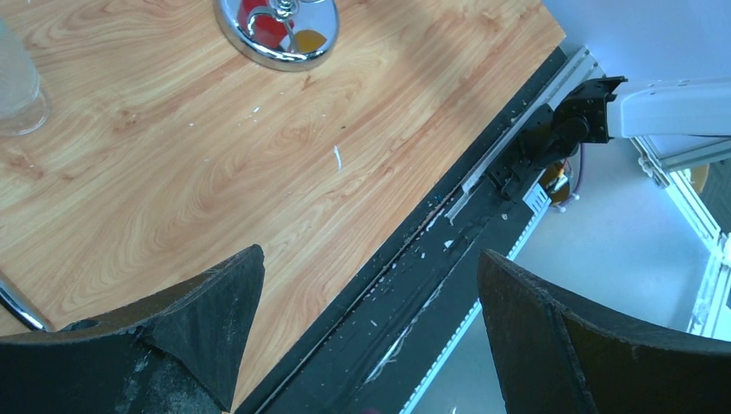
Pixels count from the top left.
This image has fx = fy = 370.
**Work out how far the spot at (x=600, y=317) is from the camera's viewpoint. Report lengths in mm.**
81

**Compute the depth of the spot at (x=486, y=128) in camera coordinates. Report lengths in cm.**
56.7

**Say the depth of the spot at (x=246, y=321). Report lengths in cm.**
12.9

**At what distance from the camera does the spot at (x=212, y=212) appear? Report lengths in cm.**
37.4

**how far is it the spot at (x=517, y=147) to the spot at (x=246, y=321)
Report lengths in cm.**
53.5

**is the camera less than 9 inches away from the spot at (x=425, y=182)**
No.

